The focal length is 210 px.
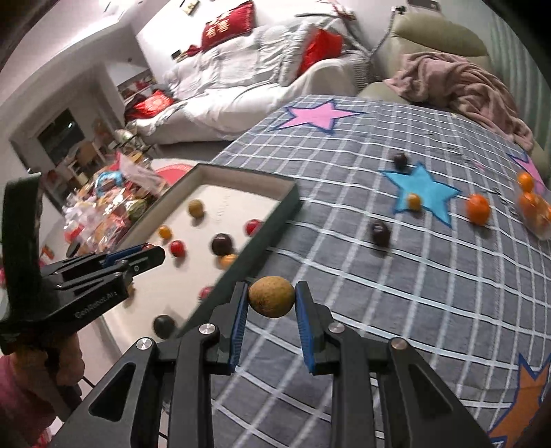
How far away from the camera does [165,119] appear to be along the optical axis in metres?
1.689

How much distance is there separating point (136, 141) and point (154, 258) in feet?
8.787

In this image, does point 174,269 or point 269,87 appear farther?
point 269,87

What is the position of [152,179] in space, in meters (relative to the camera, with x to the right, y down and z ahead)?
(-0.430, -0.204, 0.671)

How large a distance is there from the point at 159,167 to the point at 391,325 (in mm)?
2453

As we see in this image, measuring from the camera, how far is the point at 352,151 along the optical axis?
0.320 meters

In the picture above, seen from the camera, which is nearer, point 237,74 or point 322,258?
point 322,258

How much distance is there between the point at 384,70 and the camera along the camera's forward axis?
0.892 metres

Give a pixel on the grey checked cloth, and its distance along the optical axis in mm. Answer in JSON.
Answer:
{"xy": [430, 275], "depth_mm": 166}

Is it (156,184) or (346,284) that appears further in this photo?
(156,184)

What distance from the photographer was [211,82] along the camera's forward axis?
1.665 meters

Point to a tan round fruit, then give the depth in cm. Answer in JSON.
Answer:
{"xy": [271, 297], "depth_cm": 11.2}

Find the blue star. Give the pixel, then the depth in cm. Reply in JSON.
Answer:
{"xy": [425, 191], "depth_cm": 22.9}

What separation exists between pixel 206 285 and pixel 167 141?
2319mm

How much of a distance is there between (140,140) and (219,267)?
274.9cm

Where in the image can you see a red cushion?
[227, 24]

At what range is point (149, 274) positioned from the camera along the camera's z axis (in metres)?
0.261

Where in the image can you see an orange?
[477,207]

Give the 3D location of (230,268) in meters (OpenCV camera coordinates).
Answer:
(-0.037, 0.032, 0.197)

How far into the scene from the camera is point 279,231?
0.249 meters

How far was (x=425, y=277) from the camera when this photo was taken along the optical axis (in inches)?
6.56

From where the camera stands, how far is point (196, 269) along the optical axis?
0.806 ft
